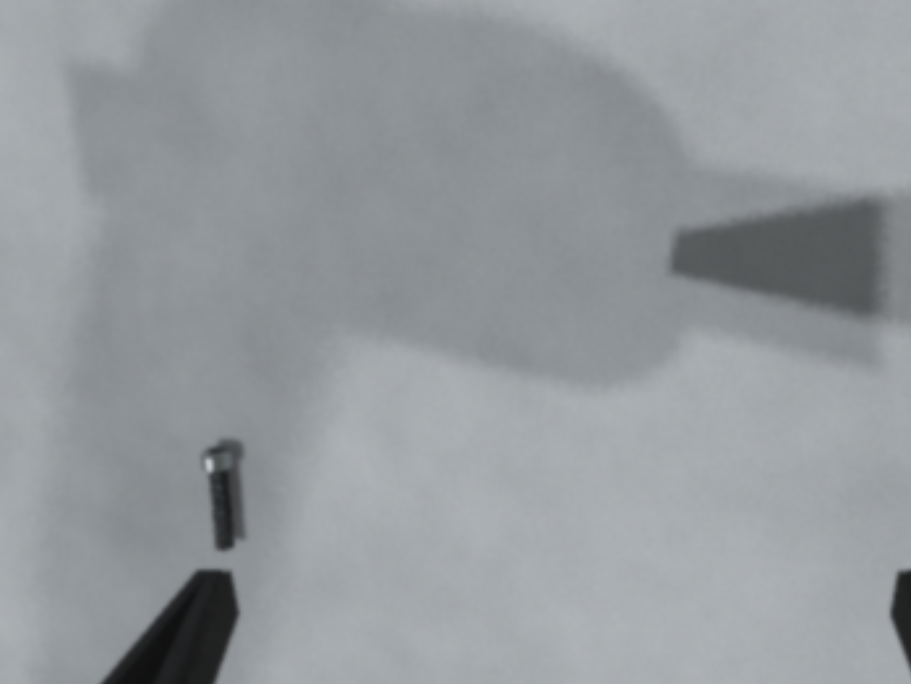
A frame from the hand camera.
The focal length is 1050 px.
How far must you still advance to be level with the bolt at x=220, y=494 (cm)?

Something like 9.9 centimetres.

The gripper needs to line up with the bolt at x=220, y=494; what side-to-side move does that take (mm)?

81 millimetres to the left, roughly.

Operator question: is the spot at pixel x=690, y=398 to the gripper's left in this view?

Nope.

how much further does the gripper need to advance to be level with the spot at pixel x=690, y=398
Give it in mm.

Roughly 71 millimetres ahead of the tips.

